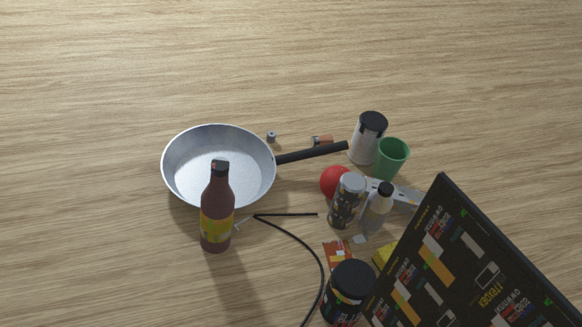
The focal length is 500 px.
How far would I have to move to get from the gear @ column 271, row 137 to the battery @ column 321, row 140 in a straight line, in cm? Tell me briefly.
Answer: About 11.9 cm, straight-line.
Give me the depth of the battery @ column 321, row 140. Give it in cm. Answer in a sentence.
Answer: The camera is 116.2 cm from the battery @ column 321, row 140.
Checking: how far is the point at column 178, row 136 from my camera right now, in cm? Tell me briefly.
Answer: 107.5 cm or so.
